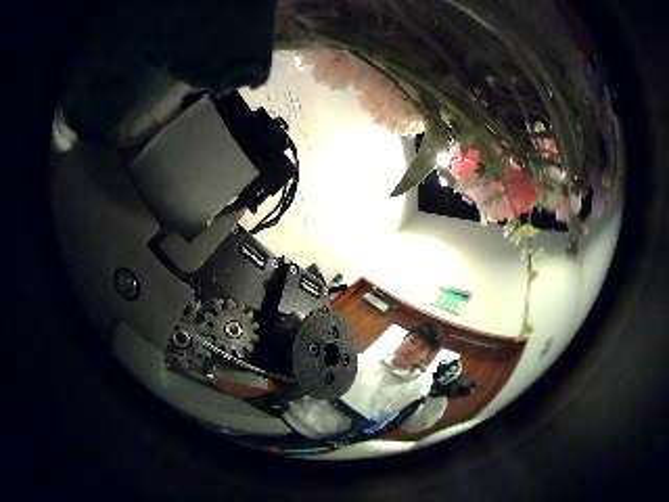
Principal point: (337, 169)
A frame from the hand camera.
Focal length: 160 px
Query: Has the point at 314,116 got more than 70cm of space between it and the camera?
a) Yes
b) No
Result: a) Yes
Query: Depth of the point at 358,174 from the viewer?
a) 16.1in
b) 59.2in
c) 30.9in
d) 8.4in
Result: b) 59.2in
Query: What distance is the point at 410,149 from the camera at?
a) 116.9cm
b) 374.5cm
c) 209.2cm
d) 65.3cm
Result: c) 209.2cm
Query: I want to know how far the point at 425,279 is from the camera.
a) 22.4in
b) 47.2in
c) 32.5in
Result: b) 47.2in
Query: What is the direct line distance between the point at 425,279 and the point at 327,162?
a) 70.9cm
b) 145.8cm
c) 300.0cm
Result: b) 145.8cm
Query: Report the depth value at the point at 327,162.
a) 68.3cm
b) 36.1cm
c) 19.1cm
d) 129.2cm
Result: d) 129.2cm
